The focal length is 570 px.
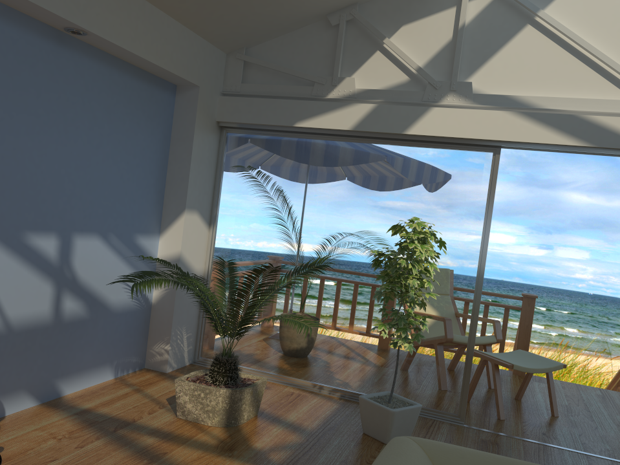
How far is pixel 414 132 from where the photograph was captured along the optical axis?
161 inches

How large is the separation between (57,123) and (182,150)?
117 cm

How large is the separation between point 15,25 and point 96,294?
67.5 inches

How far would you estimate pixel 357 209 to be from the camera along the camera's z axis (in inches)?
172

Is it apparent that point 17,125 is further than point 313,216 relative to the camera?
No

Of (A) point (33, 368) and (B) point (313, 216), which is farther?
(B) point (313, 216)

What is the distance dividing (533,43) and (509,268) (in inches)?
267

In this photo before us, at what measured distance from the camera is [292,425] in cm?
362

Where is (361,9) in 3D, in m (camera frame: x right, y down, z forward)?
(0.39, -1.68, 4.35)

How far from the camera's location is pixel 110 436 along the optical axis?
3.13 m

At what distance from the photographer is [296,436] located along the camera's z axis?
3.46 metres

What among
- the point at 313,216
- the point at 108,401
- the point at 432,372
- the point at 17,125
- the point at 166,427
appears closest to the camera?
the point at 17,125

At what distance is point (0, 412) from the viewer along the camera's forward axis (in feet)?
10.4

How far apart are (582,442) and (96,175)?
12.4ft

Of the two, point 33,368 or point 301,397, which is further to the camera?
point 301,397

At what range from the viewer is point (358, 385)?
433 centimetres

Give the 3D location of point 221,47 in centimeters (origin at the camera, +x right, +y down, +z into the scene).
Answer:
(-70, -145, 451)

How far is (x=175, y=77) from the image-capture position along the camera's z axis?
4.14 meters

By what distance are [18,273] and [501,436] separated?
3.23 metres

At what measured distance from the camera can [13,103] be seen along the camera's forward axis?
3.02m

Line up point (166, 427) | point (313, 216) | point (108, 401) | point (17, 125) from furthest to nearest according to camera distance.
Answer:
point (313, 216) → point (108, 401) → point (166, 427) → point (17, 125)

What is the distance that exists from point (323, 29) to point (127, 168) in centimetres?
184

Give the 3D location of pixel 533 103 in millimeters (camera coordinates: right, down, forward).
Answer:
(1512, -874, 3888)
